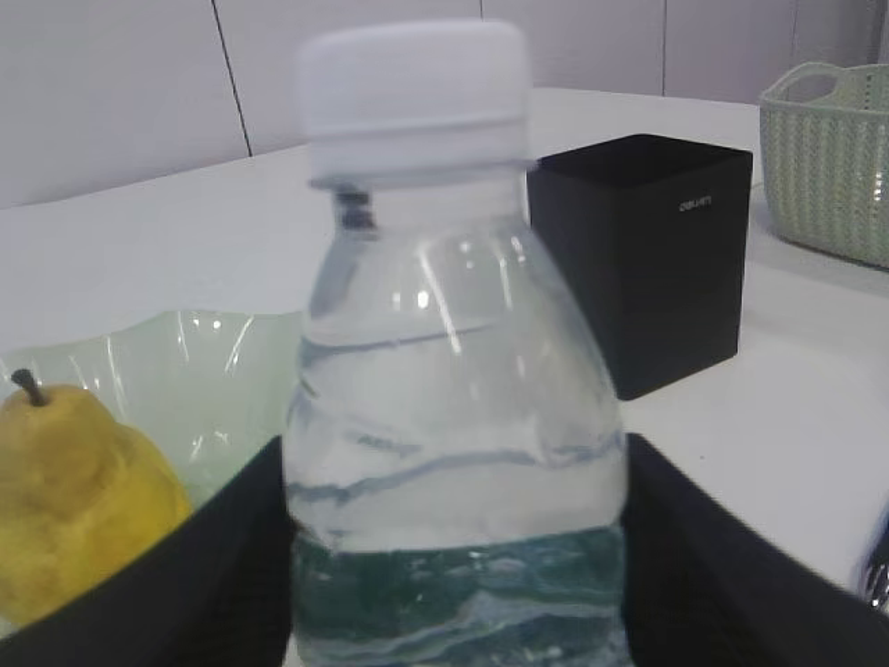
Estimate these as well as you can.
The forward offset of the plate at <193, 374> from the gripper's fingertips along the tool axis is 18.5 centimeters.
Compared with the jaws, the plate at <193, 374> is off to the left.
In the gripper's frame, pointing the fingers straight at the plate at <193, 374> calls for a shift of 12.0 centimeters to the left and 6.9 centimeters down.
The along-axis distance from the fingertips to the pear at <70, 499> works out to 7.5 centimeters.
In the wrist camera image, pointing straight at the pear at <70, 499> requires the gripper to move down.
